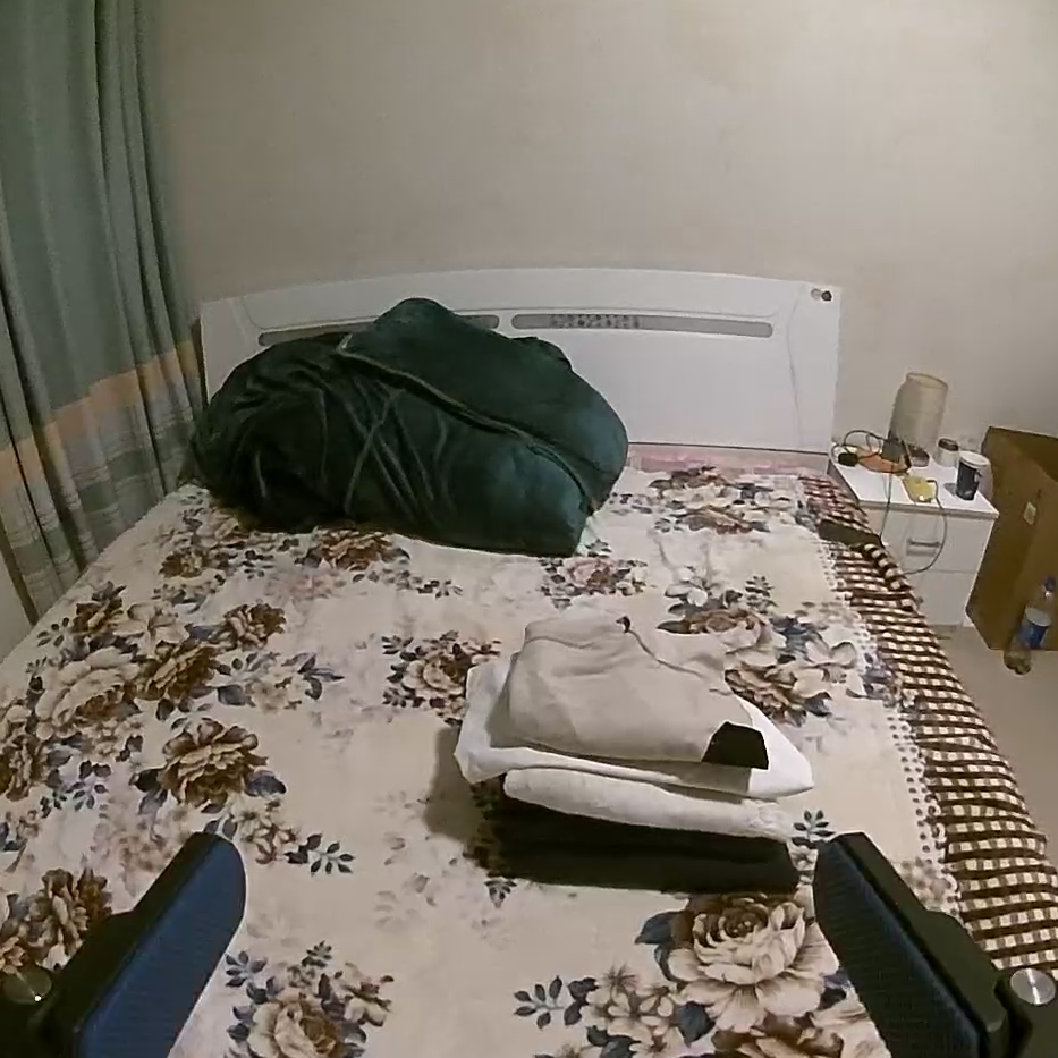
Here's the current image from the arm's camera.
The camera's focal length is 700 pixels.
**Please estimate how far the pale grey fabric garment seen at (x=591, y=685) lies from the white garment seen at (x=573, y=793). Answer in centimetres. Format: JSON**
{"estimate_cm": 11.7}

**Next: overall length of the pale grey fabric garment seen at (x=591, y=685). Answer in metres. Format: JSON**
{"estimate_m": 0.250}

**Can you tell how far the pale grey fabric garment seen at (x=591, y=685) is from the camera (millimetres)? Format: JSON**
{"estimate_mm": 707}

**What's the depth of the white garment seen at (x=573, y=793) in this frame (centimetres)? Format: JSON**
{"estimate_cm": 64.6}

